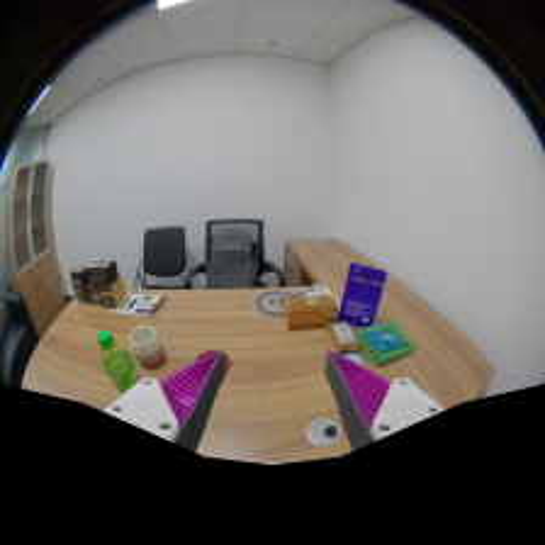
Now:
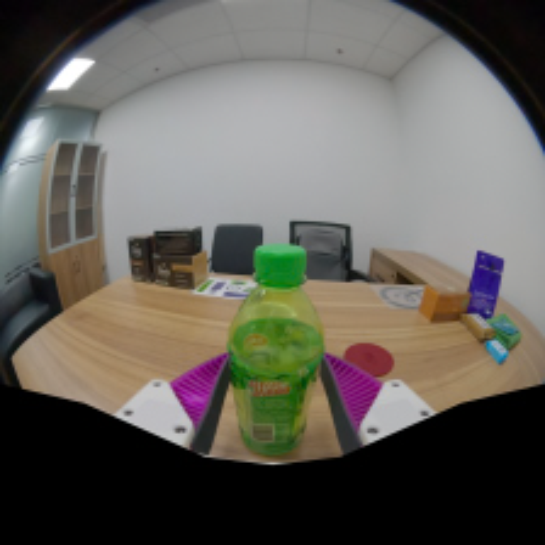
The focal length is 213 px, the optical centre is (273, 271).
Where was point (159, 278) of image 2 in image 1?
[94, 301]
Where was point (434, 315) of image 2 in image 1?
[290, 325]
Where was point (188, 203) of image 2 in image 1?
[121, 209]
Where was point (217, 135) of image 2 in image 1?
[144, 141]
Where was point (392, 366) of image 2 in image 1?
[227, 370]
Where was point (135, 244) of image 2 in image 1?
[75, 277]
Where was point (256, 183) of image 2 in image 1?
[179, 185]
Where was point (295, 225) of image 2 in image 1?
[211, 224]
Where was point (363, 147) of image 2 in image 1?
[284, 139]
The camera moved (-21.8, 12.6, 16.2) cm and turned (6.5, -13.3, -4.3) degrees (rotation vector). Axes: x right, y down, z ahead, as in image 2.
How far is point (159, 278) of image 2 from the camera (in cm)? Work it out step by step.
Match in image 1: (94, 301)
Lens distortion: too large to triangulate
Depth by eye ≈ 56.7 cm
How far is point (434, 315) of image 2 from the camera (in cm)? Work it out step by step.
Match in image 1: (290, 325)
Lens distortion: too large to triangulate
Depth by eye ≈ 39.4 cm
